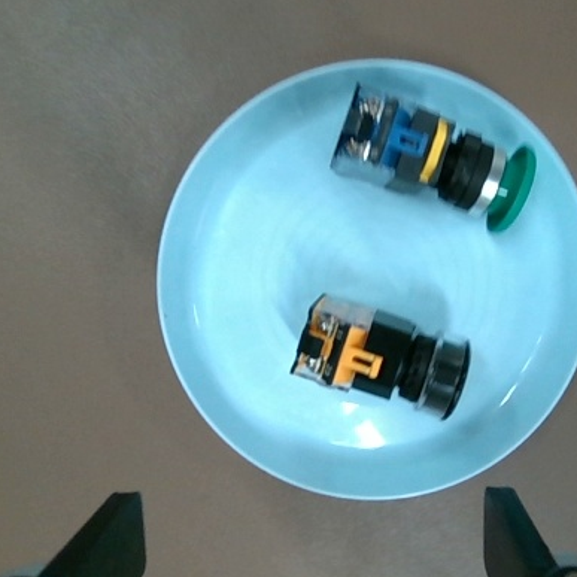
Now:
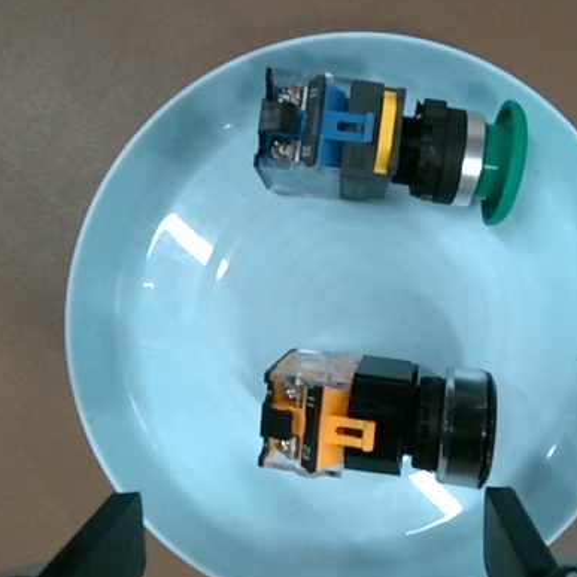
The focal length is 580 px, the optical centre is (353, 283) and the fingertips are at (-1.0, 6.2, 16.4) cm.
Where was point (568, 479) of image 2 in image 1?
[504, 430]
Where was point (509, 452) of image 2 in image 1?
[466, 402]
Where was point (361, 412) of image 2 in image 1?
[374, 349]
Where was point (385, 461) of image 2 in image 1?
[382, 387]
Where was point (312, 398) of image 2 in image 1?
[341, 332]
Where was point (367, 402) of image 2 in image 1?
[379, 343]
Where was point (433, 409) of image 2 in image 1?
[424, 358]
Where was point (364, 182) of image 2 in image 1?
[409, 182]
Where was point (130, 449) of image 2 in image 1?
[187, 344]
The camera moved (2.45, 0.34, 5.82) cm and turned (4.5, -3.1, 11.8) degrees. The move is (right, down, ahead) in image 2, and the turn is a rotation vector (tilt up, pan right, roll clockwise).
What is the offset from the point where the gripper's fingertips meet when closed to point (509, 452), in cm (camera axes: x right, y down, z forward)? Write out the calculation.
Match in image 1: (466, 402)
Lens distortion: small
Corrected for the turn = (466, 402) rotated by (-4.5, 3.1, -11.8) degrees = (529, 422)
Parallax in y = 422 − 452 = -30 px
Pixels from centre = 422 − 283 = 139 px
Depth = (focal length × move down − pixels from centre × move ahead) / parallax = (580 × 0.34 − 139 × 5.82) / (-30) = (197.2 − 808.98) / (-30) = -611.78 / (-30) = 20.4 cm
Right of the camera = (x − centre x) × depth / focal length = (509 − 353) × 20.4 / 580 = 5.5 cm
Down from the camera = (y − centre y) × depth / focal length = (452 − 283) × 20.4 / 580 = 5.9 cm
From the fingertips = (right, down, depth) − fingertips = (5.5, 5.9, 20.4) − (-1.0, 6.2, 16.4) = (6.5, -0.3, 4.0) cm
Between the fingers? no
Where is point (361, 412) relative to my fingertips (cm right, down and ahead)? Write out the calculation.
Match in image 1: (374, 349)
Lens distortion: small
Corrected for the turn = (374, 349) rotated by (-4.5, 3.1, -11.8) degrees = (424, 387)
Parallax in x = 424 − 361 = 63 px
Pixels from centre = 424 − 353 = 71 px
Depth = (focal length × move right − pixels from centre × move ahead) / parallax = (580 × 2.45 − 71 × 5.82) / 63 = (1421 − 413.22) / 63 = 1007.78 / 63 = 16.0 cm
Right of the camera = (x − centre x) × depth / focal length = (361 − 353) × 16.0 / 580 = 0.2 cm
Down from the camera = (y − centre y) × depth / focal length = (412 − 283) × 16.0 / 580 = 3.6 cm
From the fingertips = (right, down, depth) − fingertips = (0.2, 3.6, 16.0) − (-1.0, 6.2, 16.4) = (1.2, -2.6, -0.4) cm
Between the fingers? no
